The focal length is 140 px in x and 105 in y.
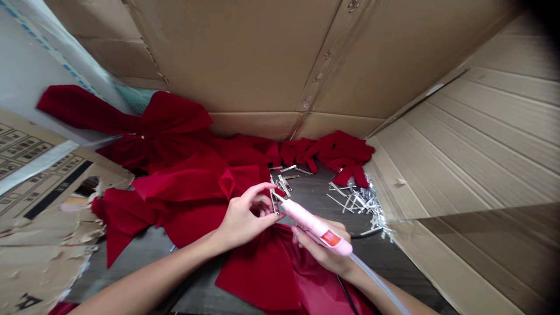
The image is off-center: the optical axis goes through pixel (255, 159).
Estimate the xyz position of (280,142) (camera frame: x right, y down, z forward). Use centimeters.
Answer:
(9.5, -8.6, 54.6)

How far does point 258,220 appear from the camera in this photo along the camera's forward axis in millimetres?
214

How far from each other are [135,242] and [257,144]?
0.432 m

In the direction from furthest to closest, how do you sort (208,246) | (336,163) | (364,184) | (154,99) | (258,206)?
1. (336,163)
2. (364,184)
3. (154,99)
4. (258,206)
5. (208,246)

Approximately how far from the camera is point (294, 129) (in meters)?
0.490

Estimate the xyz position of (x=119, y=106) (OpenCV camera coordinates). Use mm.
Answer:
(-354, -183, 369)

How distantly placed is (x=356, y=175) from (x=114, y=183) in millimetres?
644

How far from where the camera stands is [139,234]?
0.944 ft

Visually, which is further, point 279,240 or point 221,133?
point 221,133

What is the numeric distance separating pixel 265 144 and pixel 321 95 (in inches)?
9.60

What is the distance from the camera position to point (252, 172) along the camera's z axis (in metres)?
0.342

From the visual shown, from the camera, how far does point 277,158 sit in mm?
467

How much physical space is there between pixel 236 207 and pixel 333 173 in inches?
15.05

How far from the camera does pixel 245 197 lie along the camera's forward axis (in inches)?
8.40

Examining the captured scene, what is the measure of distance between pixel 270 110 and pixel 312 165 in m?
0.261

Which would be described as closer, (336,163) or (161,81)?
(161,81)

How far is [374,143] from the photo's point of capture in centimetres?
46.9

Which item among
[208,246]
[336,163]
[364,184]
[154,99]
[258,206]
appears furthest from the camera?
[336,163]

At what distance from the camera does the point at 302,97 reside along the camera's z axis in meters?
0.370

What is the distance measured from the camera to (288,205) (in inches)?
8.18

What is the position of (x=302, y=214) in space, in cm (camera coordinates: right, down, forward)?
(6.5, 10.1, 19.4)

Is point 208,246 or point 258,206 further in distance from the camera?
point 258,206

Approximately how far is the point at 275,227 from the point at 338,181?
27.3 cm
